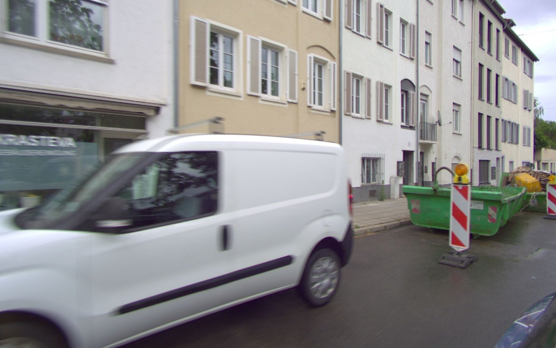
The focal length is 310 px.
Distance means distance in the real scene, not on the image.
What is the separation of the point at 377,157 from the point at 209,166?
1224cm

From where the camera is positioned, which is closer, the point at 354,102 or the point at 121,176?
the point at 121,176

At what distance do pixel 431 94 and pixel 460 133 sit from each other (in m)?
3.90

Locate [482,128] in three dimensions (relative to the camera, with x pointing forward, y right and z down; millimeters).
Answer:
(21722, 14206, -3076)

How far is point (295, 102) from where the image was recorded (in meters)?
10.3

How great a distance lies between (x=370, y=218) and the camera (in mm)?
8965

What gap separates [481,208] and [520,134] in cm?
2796

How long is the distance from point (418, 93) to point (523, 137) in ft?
68.8

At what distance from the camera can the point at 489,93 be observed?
2206cm

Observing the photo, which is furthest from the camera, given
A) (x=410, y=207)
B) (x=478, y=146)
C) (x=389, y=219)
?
(x=478, y=146)

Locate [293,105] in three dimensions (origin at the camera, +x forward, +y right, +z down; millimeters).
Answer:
(10237, 503, -2167)

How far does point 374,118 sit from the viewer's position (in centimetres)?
1340

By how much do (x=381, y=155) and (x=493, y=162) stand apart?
46.3ft

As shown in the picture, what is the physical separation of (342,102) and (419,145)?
616cm

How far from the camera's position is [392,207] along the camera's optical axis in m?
11.3

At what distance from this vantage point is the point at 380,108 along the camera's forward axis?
13447 millimetres

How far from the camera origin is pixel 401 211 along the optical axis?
34.5 ft

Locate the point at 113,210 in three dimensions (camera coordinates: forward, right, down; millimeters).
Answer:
(3385, -1796, 379)

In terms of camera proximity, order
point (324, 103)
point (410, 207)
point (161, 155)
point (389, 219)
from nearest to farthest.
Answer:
point (161, 155) → point (410, 207) → point (389, 219) → point (324, 103)

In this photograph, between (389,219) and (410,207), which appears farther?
(389,219)

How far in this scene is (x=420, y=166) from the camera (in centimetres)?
1590

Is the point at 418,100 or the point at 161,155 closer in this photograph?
the point at 161,155

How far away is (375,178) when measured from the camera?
46.1 feet
